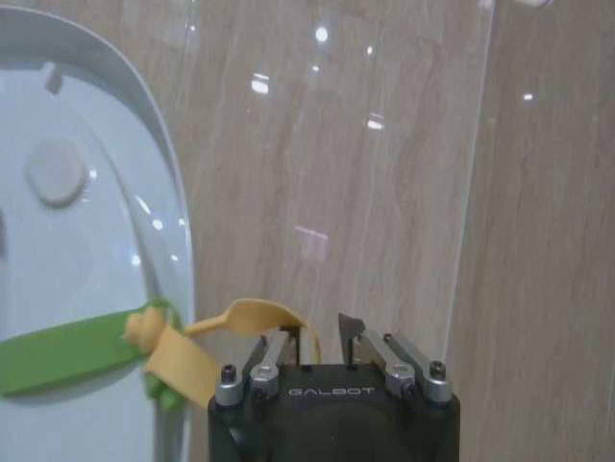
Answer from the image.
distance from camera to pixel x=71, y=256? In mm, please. 175 millimeters
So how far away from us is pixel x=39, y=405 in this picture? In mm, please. 156 millimeters
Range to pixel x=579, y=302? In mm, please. 294 millimeters
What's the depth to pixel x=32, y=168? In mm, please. 188 millimeters
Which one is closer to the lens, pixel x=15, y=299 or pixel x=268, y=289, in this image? pixel x=15, y=299
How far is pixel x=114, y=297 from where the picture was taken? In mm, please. 169 millimeters
